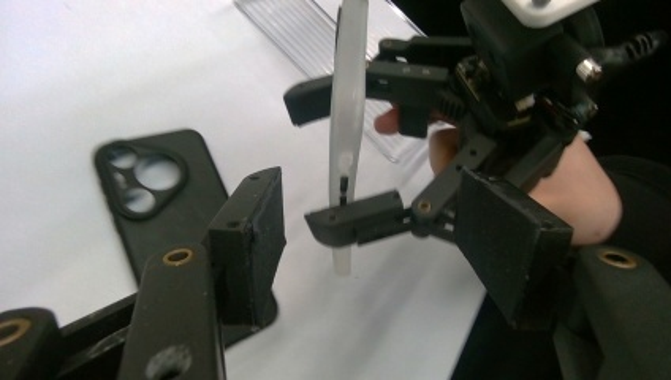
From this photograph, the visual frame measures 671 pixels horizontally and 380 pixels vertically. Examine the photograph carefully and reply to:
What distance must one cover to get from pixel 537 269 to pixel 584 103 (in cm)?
11.1

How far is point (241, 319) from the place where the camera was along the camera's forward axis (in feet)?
0.26

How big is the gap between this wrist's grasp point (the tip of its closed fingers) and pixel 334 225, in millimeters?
36

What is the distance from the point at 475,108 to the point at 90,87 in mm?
279

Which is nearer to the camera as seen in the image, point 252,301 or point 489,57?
point 252,301

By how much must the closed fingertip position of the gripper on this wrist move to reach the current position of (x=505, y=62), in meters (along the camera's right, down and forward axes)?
(0.060, -0.054, 0.028)

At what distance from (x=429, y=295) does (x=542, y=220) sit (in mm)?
266

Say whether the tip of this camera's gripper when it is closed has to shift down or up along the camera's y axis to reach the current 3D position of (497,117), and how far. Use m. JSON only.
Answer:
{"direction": "up", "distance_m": 0.034}

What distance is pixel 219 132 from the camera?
11.64 inches

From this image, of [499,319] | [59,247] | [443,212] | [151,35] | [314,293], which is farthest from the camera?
[499,319]

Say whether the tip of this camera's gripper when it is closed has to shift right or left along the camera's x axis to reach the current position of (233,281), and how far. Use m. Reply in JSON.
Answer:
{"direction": "left", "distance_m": 0.033}

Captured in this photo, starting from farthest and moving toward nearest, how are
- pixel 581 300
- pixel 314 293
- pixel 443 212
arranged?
1. pixel 314 293
2. pixel 443 212
3. pixel 581 300

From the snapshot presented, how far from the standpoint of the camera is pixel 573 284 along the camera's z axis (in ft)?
0.22

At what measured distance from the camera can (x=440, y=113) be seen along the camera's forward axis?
0.614 ft

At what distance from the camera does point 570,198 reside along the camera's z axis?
19.2 centimetres

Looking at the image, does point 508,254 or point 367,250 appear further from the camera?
point 367,250

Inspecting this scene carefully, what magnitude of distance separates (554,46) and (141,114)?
278mm

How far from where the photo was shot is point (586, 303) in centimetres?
6.1

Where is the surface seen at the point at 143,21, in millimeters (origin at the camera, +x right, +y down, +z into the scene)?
(-175, -153, 309)

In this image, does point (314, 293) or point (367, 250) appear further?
point (367, 250)

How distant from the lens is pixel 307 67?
37.2cm

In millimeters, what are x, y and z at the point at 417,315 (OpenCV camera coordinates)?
(71, 110, 301)

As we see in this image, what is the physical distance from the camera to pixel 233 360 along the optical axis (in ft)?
0.74

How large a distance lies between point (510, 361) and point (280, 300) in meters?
0.23

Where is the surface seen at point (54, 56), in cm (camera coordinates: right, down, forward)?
(-21.7, -10.3, 26.3)

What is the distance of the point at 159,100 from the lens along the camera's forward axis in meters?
0.28
